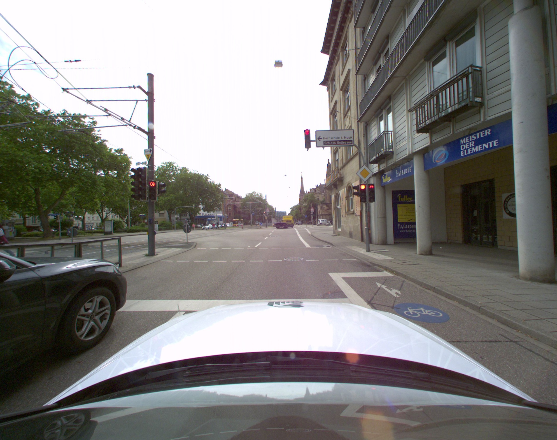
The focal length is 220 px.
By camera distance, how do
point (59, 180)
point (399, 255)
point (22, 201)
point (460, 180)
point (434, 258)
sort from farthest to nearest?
point (22, 201) > point (59, 180) > point (460, 180) > point (399, 255) > point (434, 258)

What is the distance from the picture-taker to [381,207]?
470 inches

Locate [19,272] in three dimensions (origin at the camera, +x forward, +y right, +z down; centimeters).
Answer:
(192, -222, 45)

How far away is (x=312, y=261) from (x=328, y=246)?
5.11 meters

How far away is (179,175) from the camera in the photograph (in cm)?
6929

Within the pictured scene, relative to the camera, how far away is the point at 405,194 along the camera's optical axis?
1212 centimetres

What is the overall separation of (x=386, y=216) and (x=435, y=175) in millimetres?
3509

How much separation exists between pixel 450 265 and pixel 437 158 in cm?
372

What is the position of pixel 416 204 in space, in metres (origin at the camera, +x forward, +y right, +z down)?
(8.46, 5.37, -0.59)

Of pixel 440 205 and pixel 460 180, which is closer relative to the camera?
pixel 460 180

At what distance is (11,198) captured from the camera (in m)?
31.8

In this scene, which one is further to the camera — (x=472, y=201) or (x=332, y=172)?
(x=332, y=172)

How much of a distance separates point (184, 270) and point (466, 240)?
43.0 feet

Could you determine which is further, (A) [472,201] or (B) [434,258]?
(A) [472,201]

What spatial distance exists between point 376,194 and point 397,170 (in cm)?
221

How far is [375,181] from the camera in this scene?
39.9ft

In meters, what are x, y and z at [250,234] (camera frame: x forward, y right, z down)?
(25.20, -3.18, 1.67)

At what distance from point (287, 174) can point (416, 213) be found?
2977 centimetres

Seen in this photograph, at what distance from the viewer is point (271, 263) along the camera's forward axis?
7741 mm

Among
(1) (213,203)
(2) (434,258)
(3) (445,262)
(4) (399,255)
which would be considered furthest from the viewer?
(1) (213,203)

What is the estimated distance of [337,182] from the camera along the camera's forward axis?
18.1m

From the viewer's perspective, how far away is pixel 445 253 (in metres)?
8.29

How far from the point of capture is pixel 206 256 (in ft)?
31.0
